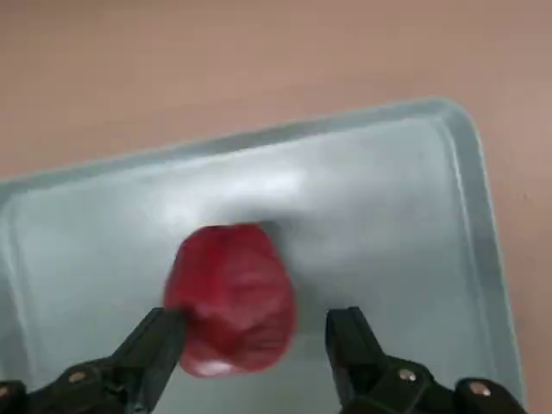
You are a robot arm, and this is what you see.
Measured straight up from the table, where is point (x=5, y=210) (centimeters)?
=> It's 0.0 cm up.
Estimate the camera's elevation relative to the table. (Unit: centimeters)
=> The camera is at 24.0 cm.
